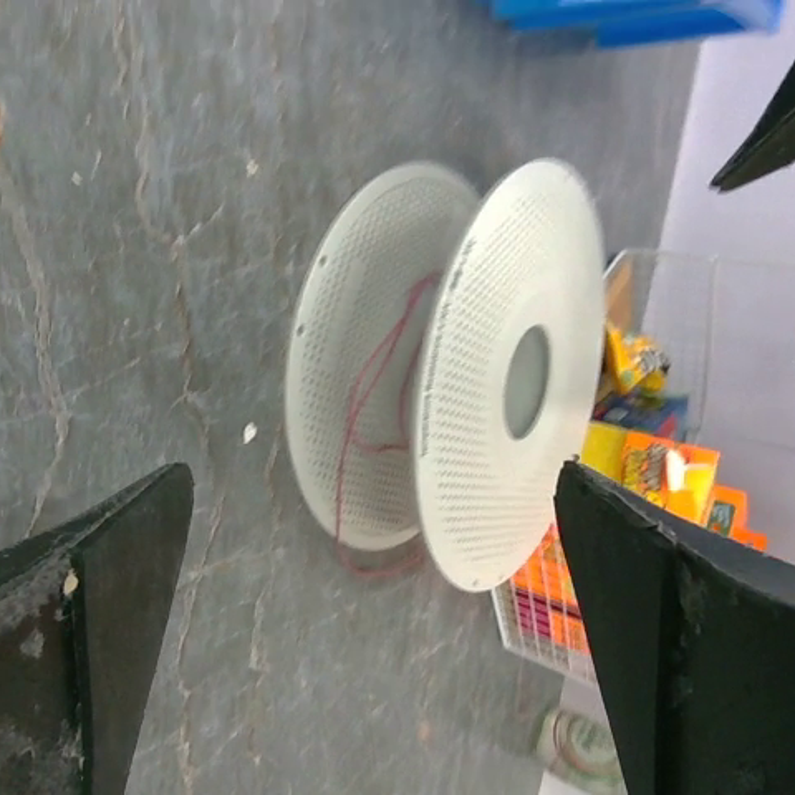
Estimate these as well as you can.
Find the left/right offset of the spool relative to the tips of the gripper. Roughly is fine. Tell me briefly.

5 centimetres to the right, approximately.

How far from the camera would you say the spool is? Roughly is fine. Tell me briefly.

Approximately 26 centimetres.

